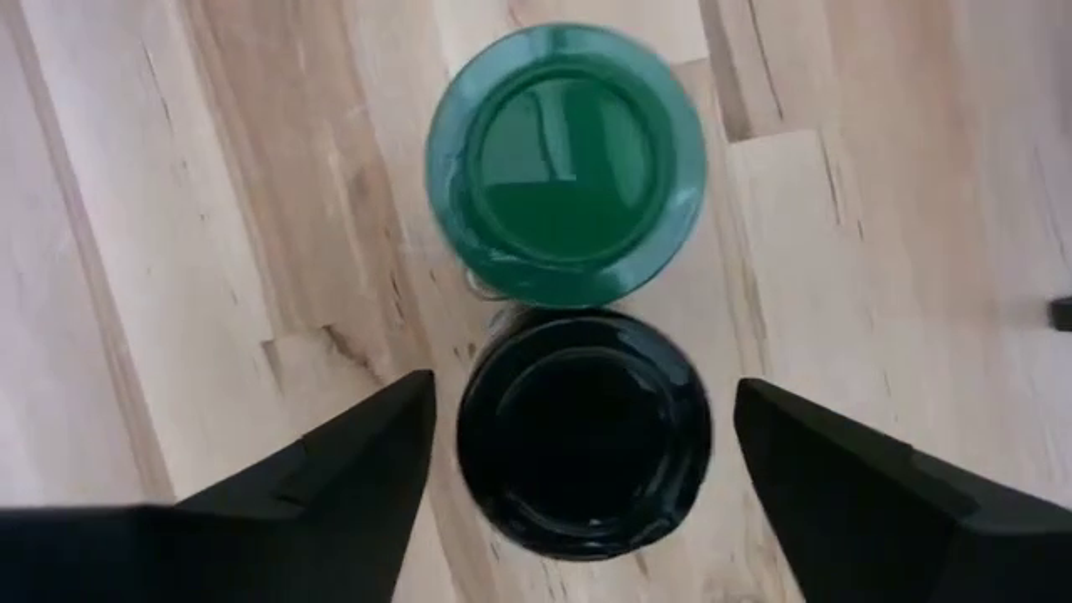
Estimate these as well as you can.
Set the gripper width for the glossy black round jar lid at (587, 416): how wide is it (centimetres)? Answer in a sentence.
The glossy black round jar lid at (587, 416) has a width of 4.1 centimetres.

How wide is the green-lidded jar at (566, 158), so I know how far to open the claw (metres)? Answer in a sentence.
In reality, the green-lidded jar at (566, 158) is 0.043 metres wide.

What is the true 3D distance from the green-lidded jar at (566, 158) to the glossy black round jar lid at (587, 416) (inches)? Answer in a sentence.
Between the green-lidded jar at (566, 158) and the glossy black round jar lid at (587, 416), the distance is 1.6 inches.

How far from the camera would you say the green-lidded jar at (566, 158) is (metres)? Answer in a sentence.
Relative to the camera, the green-lidded jar at (566, 158) sits at a depth of 0.086 metres.

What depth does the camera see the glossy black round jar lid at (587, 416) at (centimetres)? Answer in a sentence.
From the lens, the glossy black round jar lid at (587, 416) is about 8.7 centimetres away.

